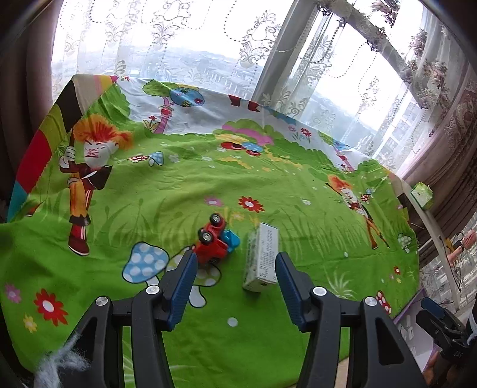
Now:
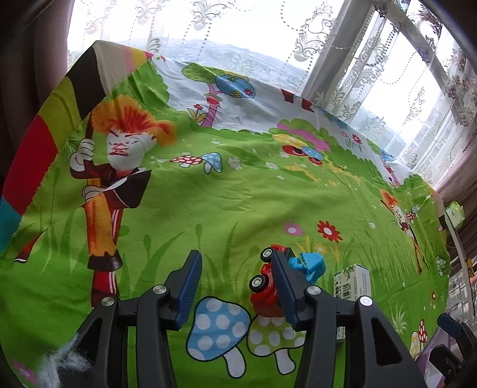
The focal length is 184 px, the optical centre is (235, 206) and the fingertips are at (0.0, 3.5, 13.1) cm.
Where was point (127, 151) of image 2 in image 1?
[97, 154]
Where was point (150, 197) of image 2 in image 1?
[110, 182]
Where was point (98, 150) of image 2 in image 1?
[78, 154]
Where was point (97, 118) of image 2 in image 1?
[77, 132]
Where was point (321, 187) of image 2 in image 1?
[252, 172]
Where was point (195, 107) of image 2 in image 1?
[150, 118]
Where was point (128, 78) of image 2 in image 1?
[97, 100]
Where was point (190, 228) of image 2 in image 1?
[135, 201]
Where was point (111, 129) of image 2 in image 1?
[87, 139]
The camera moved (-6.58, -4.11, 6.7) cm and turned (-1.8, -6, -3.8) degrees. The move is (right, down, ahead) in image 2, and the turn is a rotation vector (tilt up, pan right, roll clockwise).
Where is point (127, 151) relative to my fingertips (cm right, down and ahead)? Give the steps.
Same point in image 1: (97, 154)
Lens distortion: too large to triangulate
Depth ≈ 17.2 cm
Right of the camera ≈ -11.9 cm
Down from the camera ≈ -6.0 cm
From the fingertips = (right, down, depth) − fingertips = (-11.9, -6.0, 17.2) − (0.0, 3.5, 13.1) = (-11.9, -9.5, 4.1) cm
Is that point where the fingertips would close? no
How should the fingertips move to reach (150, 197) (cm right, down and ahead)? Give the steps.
Same point in image 1: (110, 182)
Lens distortion: too large to triangulate
Depth ≈ 15.5 cm
Right of the camera ≈ -7.7 cm
Down from the camera ≈ -0.8 cm
From the fingertips = (right, down, depth) − fingertips = (-7.7, -0.8, 15.5) − (0.0, 3.5, 13.1) = (-7.7, -4.3, 2.4) cm
Is that point where the fingertips would close? no
